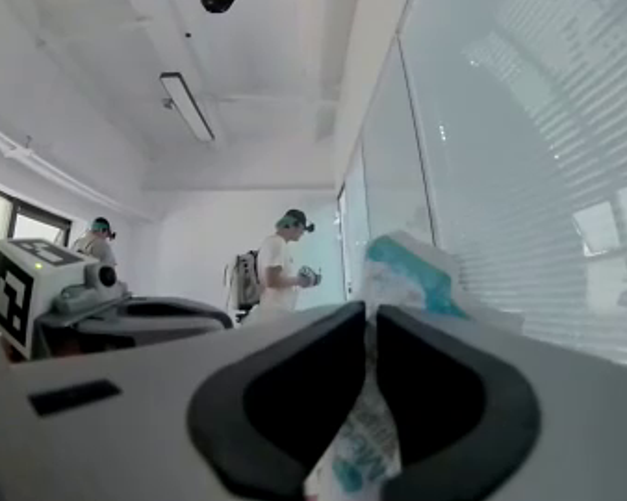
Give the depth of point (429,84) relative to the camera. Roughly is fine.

Roughly 0.9 metres

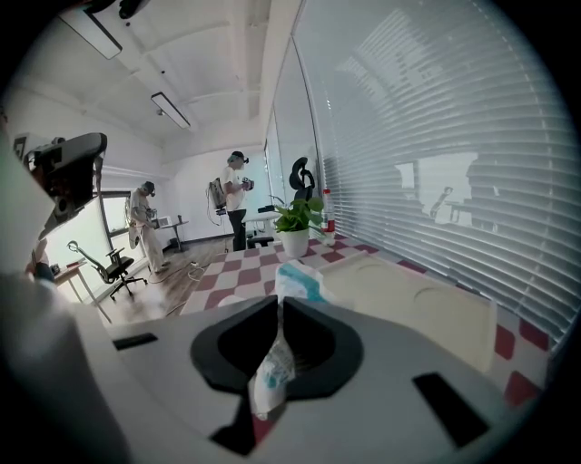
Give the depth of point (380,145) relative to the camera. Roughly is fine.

Roughly 0.4 metres

